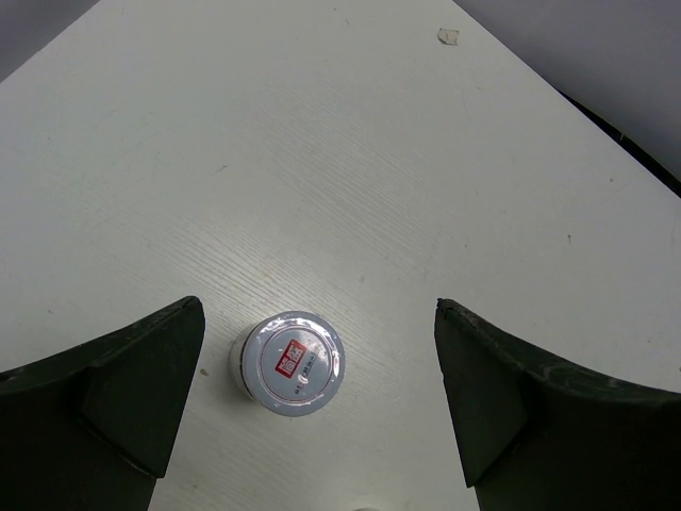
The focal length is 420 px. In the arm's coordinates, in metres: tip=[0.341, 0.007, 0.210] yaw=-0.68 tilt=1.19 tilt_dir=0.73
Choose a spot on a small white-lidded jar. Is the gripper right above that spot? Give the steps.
Small white-lidded jar: pixel (289, 362)
Going straight down, the gripper lands at: (260, 333)
Gap right in the picture ≈ 0.018 m
Gap up in the picture ≈ -0.015 m
Picture right, in the arm's axes = (cos(yaw), sin(yaw)) = (cos(-0.68), sin(-0.68)) = (0.778, -0.629)
Picture up, in the arm's axes = (-sin(yaw), cos(yaw)) = (0.629, 0.778)
Move = gap right * picture right + gap up * picture up = 0.018 * (0.778, -0.629) + (-0.015) * (0.629, 0.778) = (0.005, -0.023) m
New position = tip + move = (0.341, 0.007) + (0.005, -0.023) = (0.346, -0.016) m
Distance to move = sqrt(0.005^2 + (-0.023)^2) = 0.024 m
Lined up (within 0.02 m)? 0.024 >= 0.02, so no
